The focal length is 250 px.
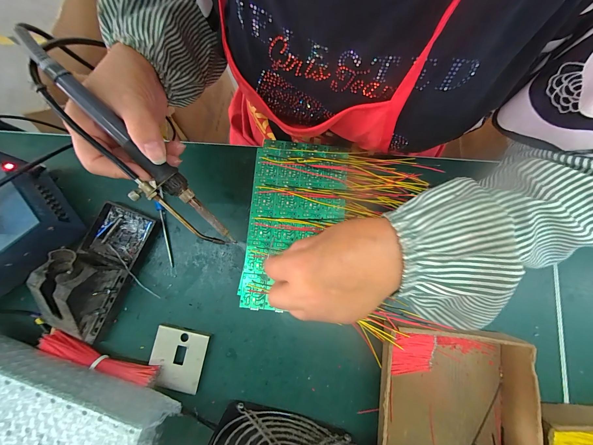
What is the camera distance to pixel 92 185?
347mm

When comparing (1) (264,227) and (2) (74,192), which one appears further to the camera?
(2) (74,192)

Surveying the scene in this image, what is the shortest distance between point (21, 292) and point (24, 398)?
14.9 cm

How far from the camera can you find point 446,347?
0.299 metres

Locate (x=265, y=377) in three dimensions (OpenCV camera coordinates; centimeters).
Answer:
(-3.7, 18.4, 29.9)

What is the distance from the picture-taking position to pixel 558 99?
0.590 feet

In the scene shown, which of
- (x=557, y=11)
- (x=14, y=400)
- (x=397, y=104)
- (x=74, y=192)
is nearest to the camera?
(x=557, y=11)

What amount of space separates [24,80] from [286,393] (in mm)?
2471

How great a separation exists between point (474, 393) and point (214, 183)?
0.406m

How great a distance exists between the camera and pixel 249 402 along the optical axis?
29.4 centimetres

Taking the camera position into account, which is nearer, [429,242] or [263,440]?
[429,242]

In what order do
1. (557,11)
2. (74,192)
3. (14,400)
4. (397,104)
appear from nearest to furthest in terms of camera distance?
(557,11)
(397,104)
(14,400)
(74,192)

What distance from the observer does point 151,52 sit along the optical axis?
0.738 feet

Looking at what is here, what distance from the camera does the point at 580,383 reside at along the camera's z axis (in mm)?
291

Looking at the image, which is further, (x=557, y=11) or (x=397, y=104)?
(x=397, y=104)

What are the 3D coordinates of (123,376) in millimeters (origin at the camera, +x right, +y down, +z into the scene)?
(-192, 170, 278)

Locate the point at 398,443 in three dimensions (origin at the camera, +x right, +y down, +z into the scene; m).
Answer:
(0.115, 0.247, 0.282)

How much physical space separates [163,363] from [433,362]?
1.039ft

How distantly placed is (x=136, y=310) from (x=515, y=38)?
0.433 m

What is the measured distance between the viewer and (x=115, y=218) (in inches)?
12.97

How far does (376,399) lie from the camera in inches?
11.56

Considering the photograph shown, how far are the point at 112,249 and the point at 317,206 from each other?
26.9cm

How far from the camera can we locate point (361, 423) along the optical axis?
0.288 meters
